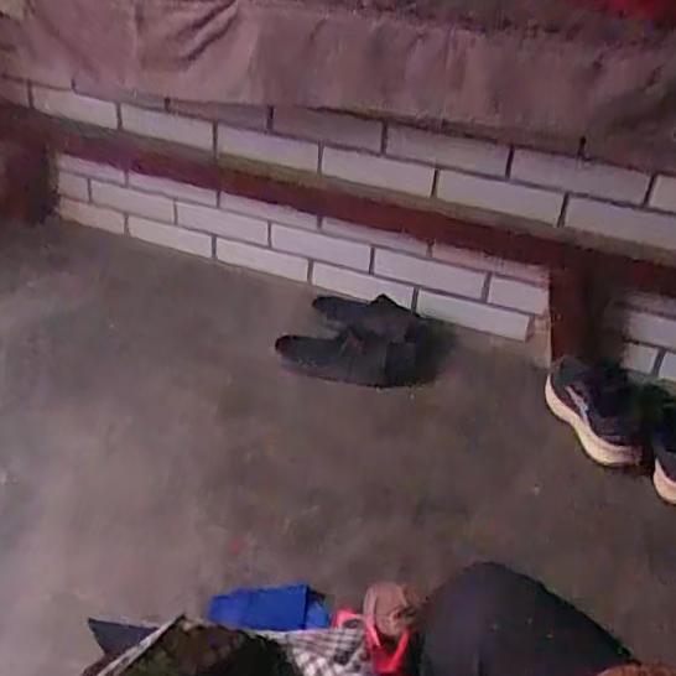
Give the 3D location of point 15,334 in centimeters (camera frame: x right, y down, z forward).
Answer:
(-63.9, -0.6, 143.2)

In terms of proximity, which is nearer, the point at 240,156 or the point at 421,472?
the point at 421,472

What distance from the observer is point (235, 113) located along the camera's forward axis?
4.409ft

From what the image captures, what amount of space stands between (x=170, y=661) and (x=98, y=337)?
0.767 metres

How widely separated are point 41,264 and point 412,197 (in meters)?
0.804

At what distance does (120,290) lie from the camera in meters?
1.443

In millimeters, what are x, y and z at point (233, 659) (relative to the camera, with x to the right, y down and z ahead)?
(-101, 311, 699)

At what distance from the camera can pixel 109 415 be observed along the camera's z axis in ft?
3.870

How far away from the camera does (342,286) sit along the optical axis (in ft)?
4.971

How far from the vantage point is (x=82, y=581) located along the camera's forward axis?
946mm

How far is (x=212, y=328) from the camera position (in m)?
1.330

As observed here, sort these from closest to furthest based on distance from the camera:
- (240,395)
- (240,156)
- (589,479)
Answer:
(589,479) < (240,395) < (240,156)

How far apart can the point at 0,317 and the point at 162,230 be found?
432mm

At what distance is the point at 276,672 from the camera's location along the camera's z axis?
70.4cm

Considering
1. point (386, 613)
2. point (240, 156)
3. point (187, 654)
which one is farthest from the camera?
point (240, 156)

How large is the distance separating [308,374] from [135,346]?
319mm

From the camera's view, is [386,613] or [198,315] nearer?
[386,613]

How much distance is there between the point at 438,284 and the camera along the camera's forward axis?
4.820 feet

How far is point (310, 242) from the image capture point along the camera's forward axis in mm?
1583

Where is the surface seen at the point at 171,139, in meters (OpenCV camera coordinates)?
(-0.362, -0.432, 1.570)

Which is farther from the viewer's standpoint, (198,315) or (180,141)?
(180,141)

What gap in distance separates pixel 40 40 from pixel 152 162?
31.2 centimetres

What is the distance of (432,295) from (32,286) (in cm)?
83.7
